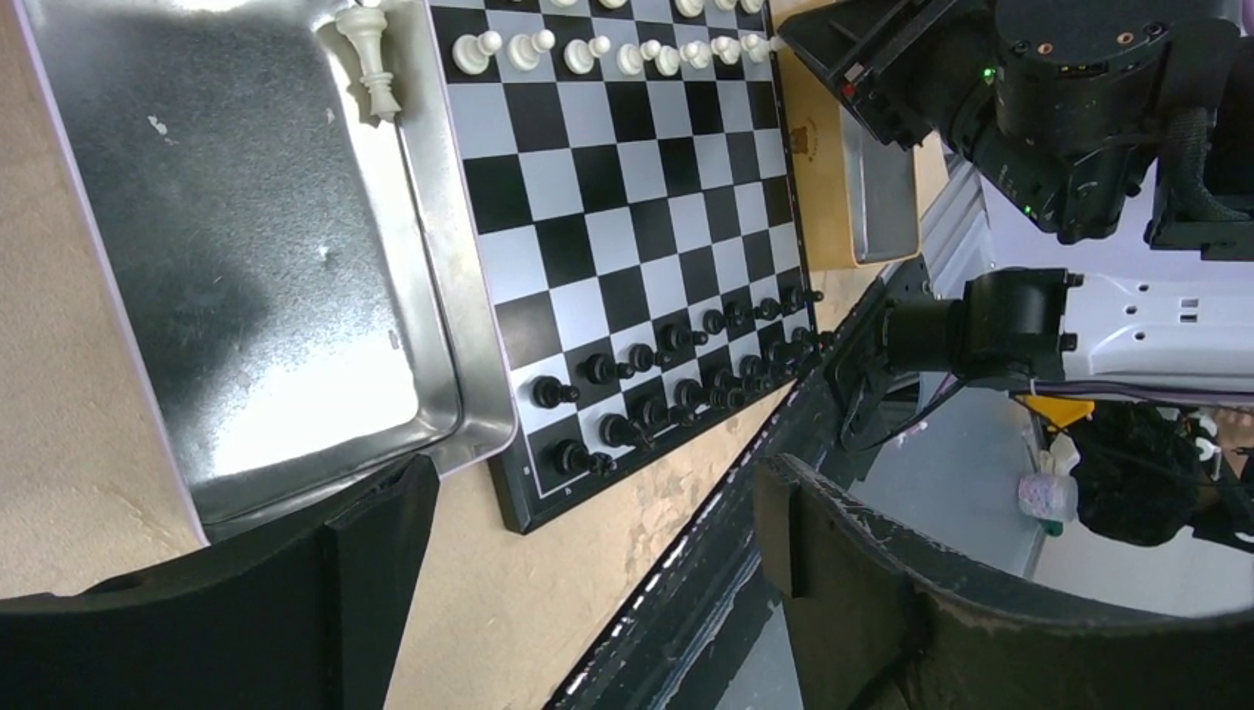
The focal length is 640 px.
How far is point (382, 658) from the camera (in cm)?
11.5
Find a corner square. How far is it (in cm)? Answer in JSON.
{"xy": [494, 173], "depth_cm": 28.7}
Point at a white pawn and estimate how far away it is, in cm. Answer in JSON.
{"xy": [528, 45], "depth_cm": 29.1}
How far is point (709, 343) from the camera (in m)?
0.391
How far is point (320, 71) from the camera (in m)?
0.247
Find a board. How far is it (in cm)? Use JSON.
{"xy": [629, 188], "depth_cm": 34.2}
